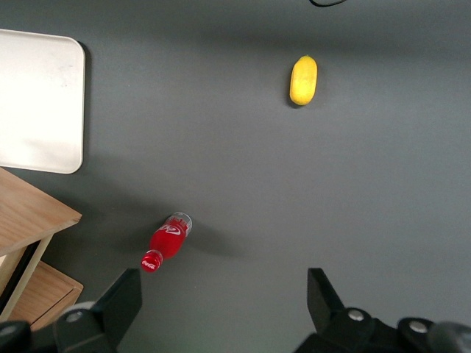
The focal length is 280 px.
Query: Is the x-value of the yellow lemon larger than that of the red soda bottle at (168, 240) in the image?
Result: Yes
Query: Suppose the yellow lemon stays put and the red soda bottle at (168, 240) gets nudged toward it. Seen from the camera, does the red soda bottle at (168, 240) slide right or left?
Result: Right
